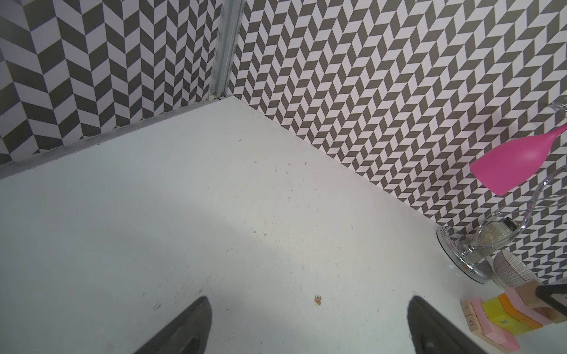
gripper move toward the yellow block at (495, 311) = right 13 inches, down 9 inches, forward 6 inches
